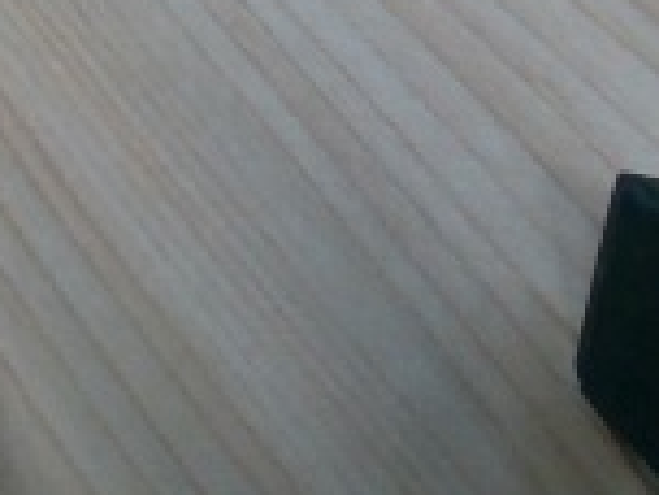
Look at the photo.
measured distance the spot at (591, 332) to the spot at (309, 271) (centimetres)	3.0
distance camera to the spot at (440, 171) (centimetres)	11.9
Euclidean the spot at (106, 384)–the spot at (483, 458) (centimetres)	4.0
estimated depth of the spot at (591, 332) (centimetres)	10.7
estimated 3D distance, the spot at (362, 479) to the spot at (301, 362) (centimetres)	1.4
